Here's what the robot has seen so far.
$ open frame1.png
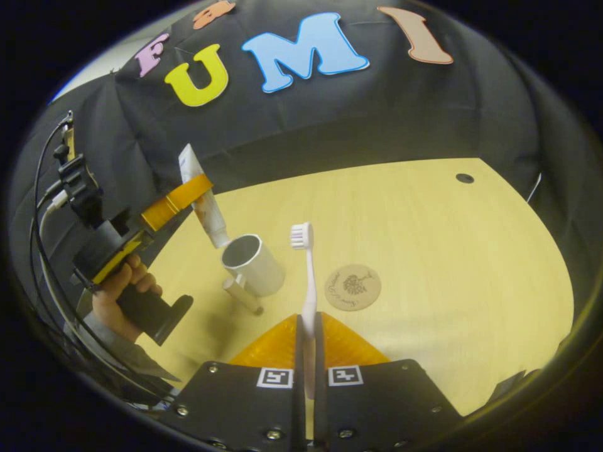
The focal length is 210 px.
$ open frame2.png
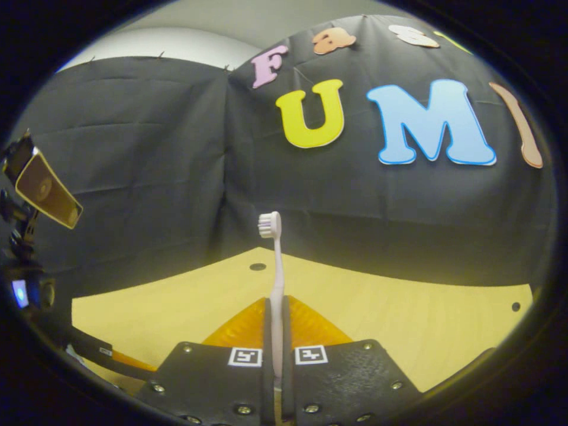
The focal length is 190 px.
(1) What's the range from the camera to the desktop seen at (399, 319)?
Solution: 26.1 centimetres
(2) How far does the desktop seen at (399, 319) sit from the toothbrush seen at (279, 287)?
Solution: 30.4 centimetres
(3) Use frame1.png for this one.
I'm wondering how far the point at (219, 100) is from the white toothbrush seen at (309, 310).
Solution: 79.0 centimetres
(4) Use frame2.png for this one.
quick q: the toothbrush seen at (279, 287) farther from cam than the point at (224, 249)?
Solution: no
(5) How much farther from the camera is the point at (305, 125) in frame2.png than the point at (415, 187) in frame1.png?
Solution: 19.1 centimetres
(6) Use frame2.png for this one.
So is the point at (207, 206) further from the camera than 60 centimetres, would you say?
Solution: yes
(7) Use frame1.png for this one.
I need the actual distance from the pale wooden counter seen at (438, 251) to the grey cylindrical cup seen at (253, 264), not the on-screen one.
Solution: 30.6 centimetres
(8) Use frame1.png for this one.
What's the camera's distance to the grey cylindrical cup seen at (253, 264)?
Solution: 27.5 centimetres
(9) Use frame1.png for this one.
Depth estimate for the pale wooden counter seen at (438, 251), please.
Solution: 28.9 centimetres
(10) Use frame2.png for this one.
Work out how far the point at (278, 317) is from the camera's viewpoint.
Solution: 11.3 centimetres
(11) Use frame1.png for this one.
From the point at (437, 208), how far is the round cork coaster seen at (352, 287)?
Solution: 27.9 centimetres
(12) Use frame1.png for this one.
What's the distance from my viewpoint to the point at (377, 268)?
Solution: 30.9 centimetres
